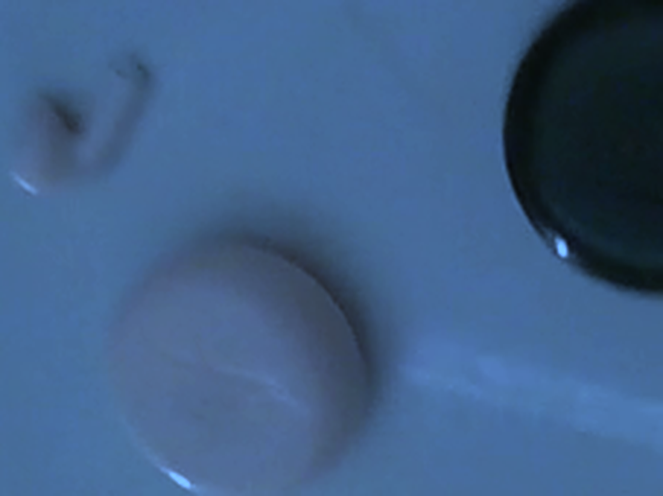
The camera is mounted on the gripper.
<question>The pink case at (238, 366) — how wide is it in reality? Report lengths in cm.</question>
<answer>about 4.7 cm</answer>
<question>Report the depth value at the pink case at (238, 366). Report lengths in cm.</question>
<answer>about 20.5 cm</answer>
